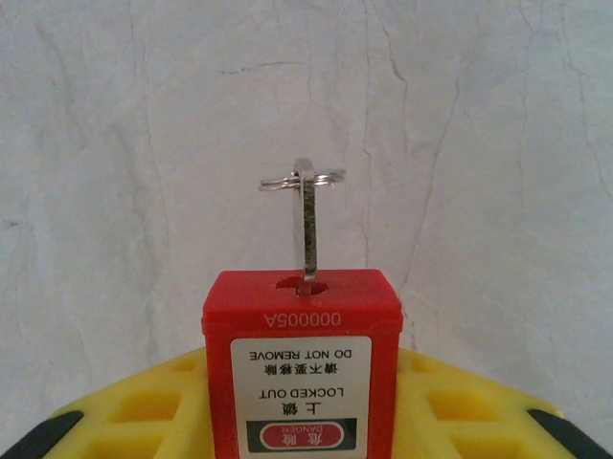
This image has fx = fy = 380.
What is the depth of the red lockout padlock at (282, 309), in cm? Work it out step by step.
Actual size: about 3.7 cm
Endpoints: (203, 309), (400, 309)
Size in pixels = 400 - 203 = 197 px
Depth = focal length * actual size / size in pixels = 380 * 3.7 / 197 = 7.1 cm
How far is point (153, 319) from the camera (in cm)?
18.4
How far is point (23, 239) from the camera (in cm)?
21.5
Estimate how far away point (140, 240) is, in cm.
19.1
